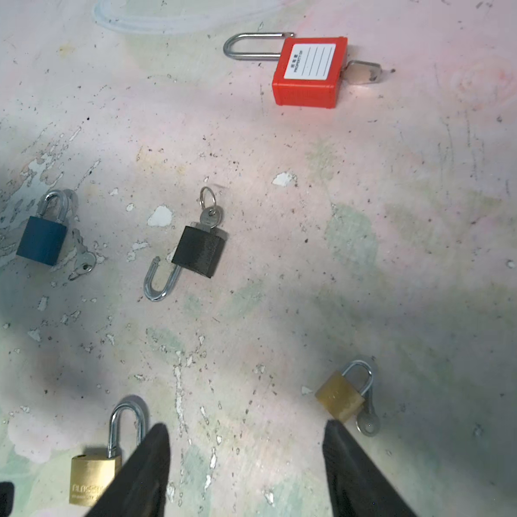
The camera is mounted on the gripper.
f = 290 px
Q: If the wrist camera rolled 180 degrees about its lens axis, on which side of the small brass padlock at [337, 393] would the blue padlock at [44, 234] appear, left or right?
A: right
Q: If the blue padlock at [44, 234] were turned to face the small brass padlock at [337, 393], would it be facing to the left or right in the photo?
A: right
Q: With equal real widths, which would appear wider in the image: the blue padlock at [44, 234] or the small brass padlock at [337, 393]?
A: the small brass padlock
